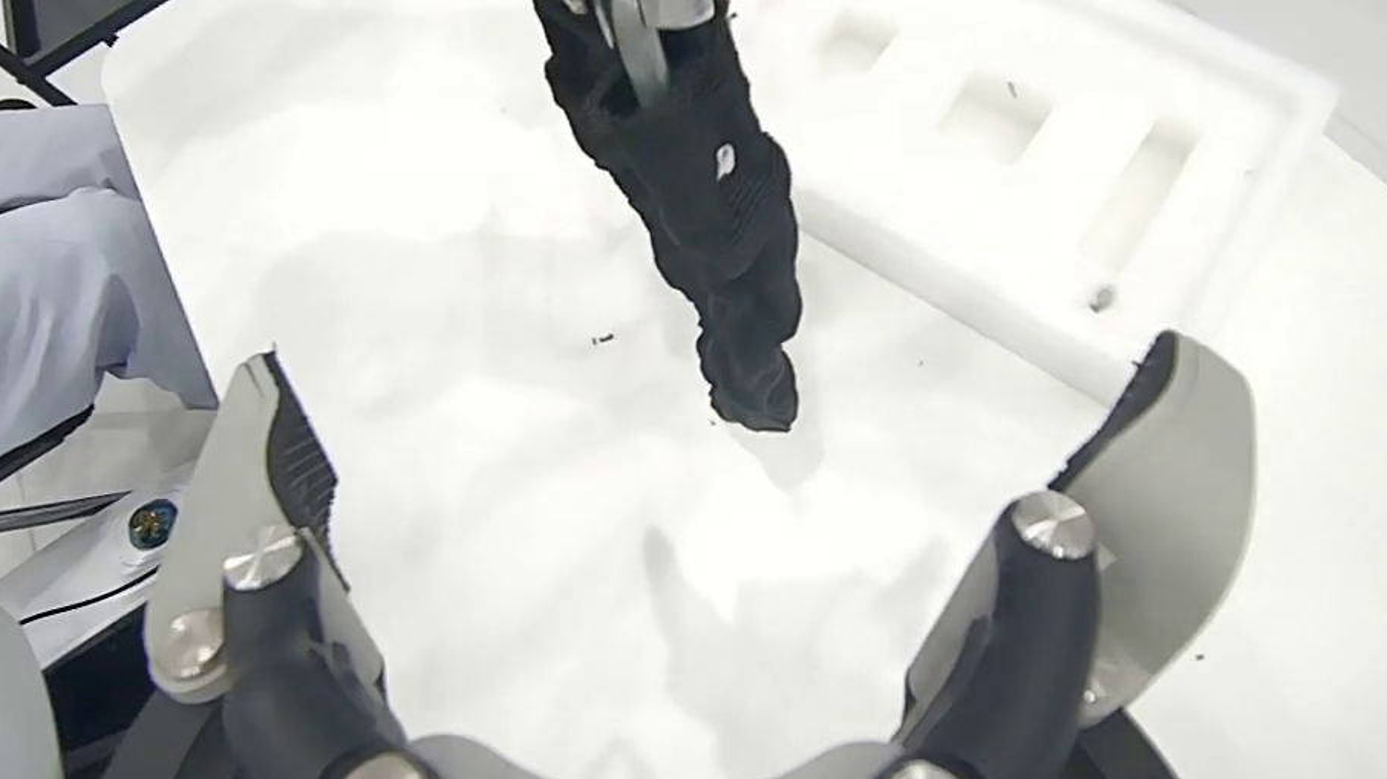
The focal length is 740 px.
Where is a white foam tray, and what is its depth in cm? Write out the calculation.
Location: (1070, 166)
Edge pixels: (756, 3), (1252, 260)
Size in pixels = √((1252 - 756)² + (260 - 3)²) = 559 px
Real size ≈ 30.3 cm
Distance from the camera = focal length × real size / size in pixels = 740 × 30.3 / 559 = 40.1 cm
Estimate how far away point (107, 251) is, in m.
0.618
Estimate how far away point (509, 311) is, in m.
0.429
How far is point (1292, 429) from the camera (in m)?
0.340
